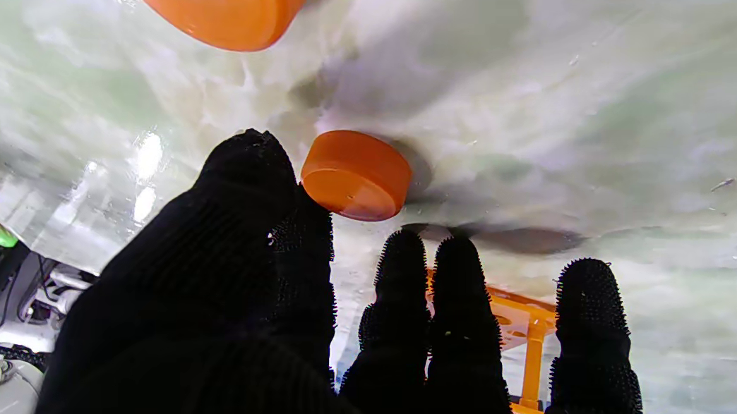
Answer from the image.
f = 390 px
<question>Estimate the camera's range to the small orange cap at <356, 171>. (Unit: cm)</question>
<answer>about 11.2 cm</answer>
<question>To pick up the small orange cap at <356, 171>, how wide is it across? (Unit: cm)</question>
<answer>about 3.3 cm</answer>
